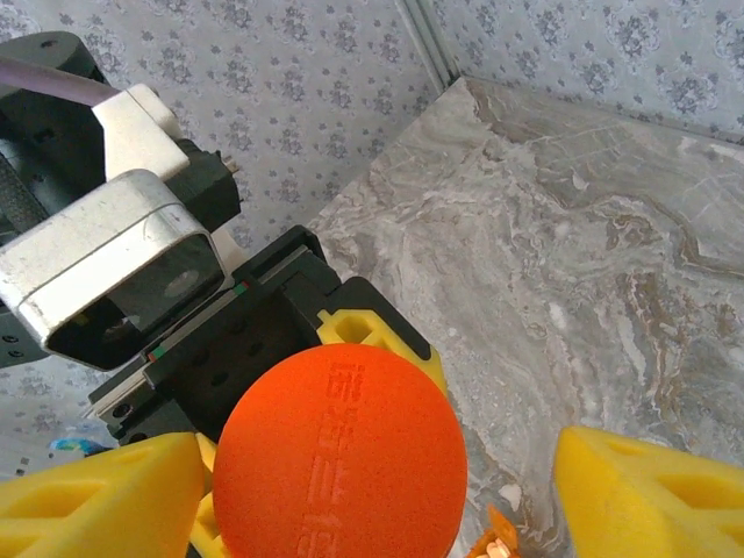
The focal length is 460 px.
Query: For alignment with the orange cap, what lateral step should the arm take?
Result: Left by 0.3 inches.
